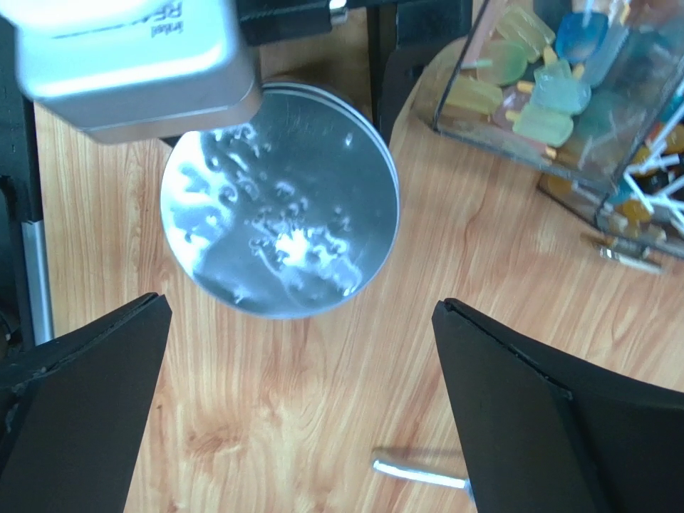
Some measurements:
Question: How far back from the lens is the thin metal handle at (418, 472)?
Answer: around 34.7 cm

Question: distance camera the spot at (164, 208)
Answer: around 15.7 cm

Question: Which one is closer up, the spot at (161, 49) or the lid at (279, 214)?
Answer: the spot at (161, 49)

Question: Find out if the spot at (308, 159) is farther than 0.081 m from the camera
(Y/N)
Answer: Y

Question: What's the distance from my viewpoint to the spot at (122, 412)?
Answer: around 11.0 cm

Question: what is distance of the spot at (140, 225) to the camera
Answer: around 26.4 cm

